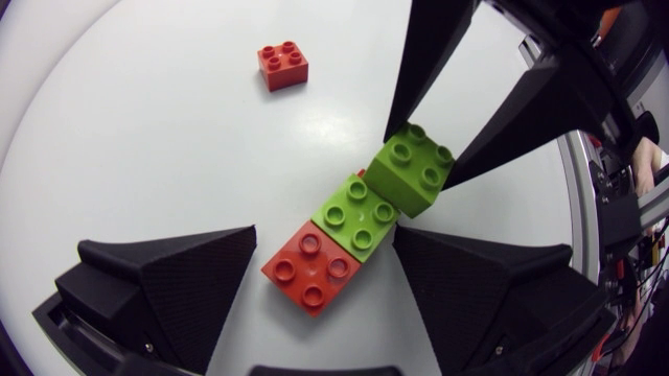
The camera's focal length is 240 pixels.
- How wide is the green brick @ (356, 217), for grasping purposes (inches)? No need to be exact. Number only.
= 1
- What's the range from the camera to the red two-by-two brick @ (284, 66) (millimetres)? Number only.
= 156
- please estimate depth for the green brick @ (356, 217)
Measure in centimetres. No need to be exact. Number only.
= 10
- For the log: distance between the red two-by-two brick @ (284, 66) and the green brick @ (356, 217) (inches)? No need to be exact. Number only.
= 5
